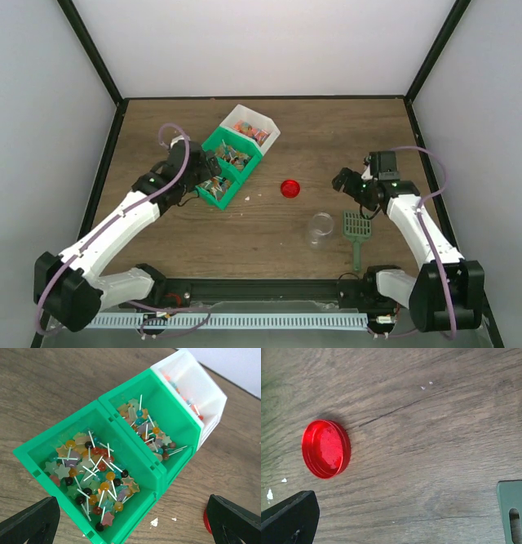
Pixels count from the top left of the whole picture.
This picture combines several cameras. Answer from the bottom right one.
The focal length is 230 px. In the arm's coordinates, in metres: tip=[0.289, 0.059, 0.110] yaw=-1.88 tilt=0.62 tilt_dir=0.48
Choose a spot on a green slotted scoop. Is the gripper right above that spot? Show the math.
Green slotted scoop: pixel (518, 494)
Going straight down, the gripper lands at: (478, 463)
Gap right in the picture: about 0.030 m
Gap up in the picture: about -0.022 m
Picture right, in the arm's axes = (cos(yaw), sin(yaw)) = (cos(-1.88), sin(-1.88)) = (-0.304, -0.953)
Picture up, in the arm's axes = (-sin(yaw), cos(yaw)) = (0.953, -0.304)
Move = gap right * picture right + gap up * picture up = 0.030 * (-0.304, -0.953) + (-0.022) * (0.953, -0.304) = (-0.030, -0.022) m
Target = tip + move = (0.289, 0.059) + (-0.030, -0.022) = (0.259, 0.037) m
Distance to move = sqrt((-0.030)^2 + (-0.022)^2) = 0.037 m
Lined up (within 0.02 m)? 0.037 >= 0.02, so no
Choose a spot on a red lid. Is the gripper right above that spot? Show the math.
Red lid: pixel (325, 448)
Going straight down, the gripper lands at: (478, 463)
Gap right in the picture: about -0.170 m
Gap up in the picture: about 0.001 m
Picture right, in the arm's axes = (cos(yaw), sin(yaw)) = (cos(-1.88), sin(-1.88)) = (-0.304, -0.953)
Picture up, in the arm's axes = (-sin(yaw), cos(yaw)) = (0.953, -0.304)
Move = gap right * picture right + gap up * picture up = -0.170 * (-0.304, -0.953) + 0.001 * (0.953, -0.304) = (0.053, 0.162) m
Target = tip + move = (0.289, 0.059) + (0.053, 0.162) = (0.342, 0.221) m
Distance to move = sqrt(0.053^2 + 0.162^2) = 0.170 m
Lined up (within 0.02 m)? 0.170 >= 0.02, so no
